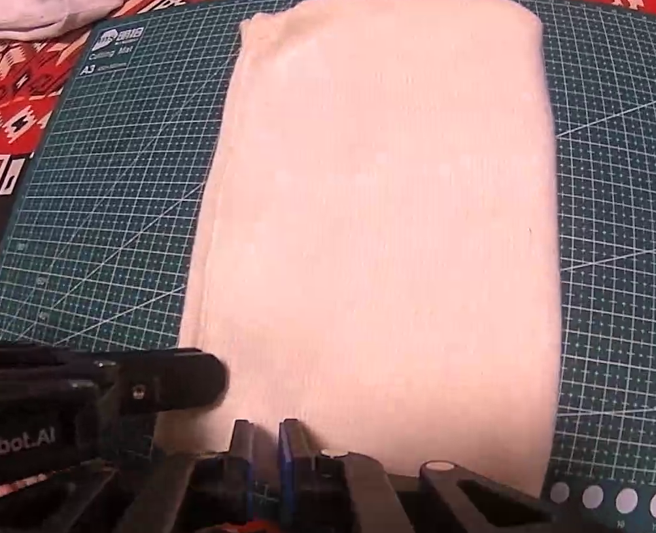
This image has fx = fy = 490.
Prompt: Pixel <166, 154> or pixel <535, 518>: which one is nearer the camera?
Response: Pixel <535, 518>.

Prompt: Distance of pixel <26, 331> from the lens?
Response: Around 249 millimeters.

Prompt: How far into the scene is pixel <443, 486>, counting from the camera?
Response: Around 79 millimeters.

